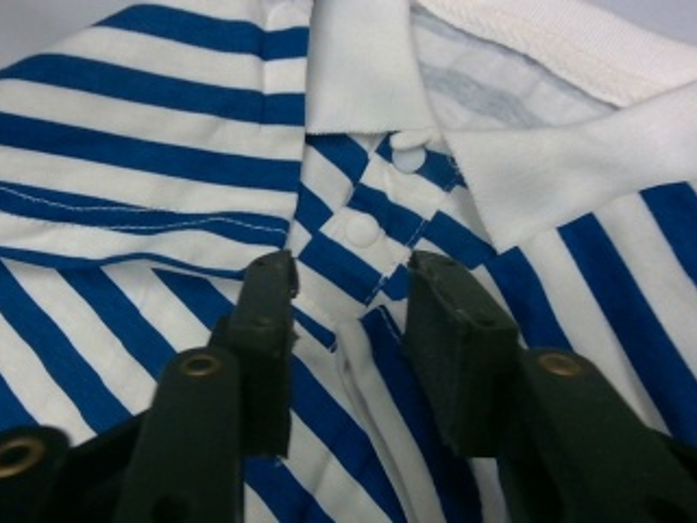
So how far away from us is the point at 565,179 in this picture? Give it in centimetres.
12.6 cm, roughly.
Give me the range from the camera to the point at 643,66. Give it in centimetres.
Roughly 13.8 cm from the viewpoint.
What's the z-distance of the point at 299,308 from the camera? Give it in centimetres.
I'd say 12.2 cm.
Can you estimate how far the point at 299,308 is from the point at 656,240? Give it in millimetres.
approx 83 mm
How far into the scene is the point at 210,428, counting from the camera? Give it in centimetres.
Its depth is about 5.4 cm.
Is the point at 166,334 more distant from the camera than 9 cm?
Yes.
